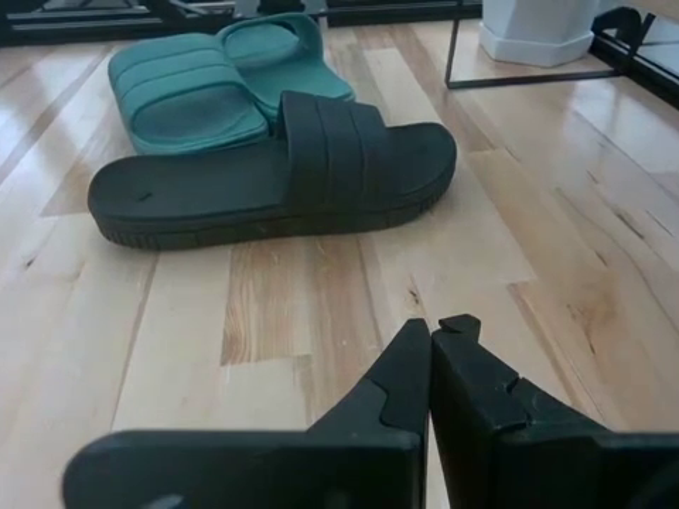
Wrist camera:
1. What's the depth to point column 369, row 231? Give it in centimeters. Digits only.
29.7
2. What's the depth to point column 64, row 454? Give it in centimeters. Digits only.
20.1
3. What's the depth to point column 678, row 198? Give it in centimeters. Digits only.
30.5
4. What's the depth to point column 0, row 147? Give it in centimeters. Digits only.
41.4
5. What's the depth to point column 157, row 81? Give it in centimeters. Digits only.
36.8
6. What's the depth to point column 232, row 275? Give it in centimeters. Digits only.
27.7
